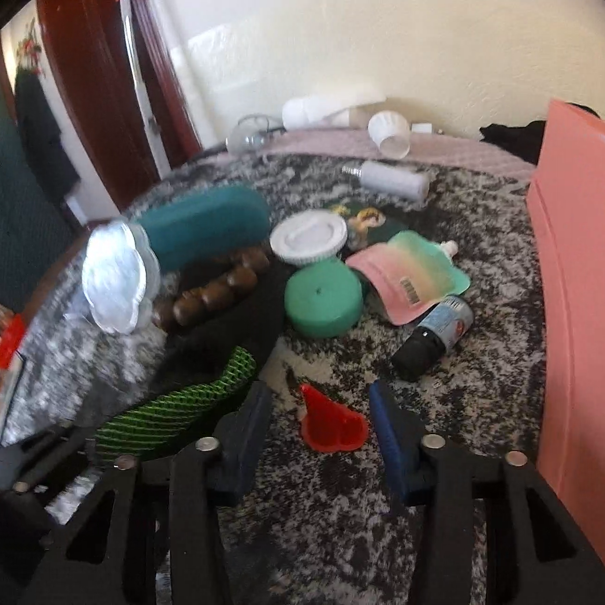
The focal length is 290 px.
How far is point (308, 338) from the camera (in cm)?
18.9
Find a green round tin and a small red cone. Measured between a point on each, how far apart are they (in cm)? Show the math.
Green round tin: at (324, 298), depth ≈ 18.7 cm
Small red cone: at (333, 421), depth ≈ 13.3 cm
Offset in the image plane ≈ 6.3 cm
Depth offset = 18.7 - 13.3 = 5.4 cm
Distance = √(offset in the image plane² + depth offset²) = √(6.3² + 5.4²) = 8.3 cm
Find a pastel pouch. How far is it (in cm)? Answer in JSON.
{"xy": [413, 275], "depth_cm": 19.0}
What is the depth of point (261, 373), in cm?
17.8
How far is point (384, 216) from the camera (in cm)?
24.2
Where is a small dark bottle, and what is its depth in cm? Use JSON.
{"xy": [433, 338], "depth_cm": 15.4}
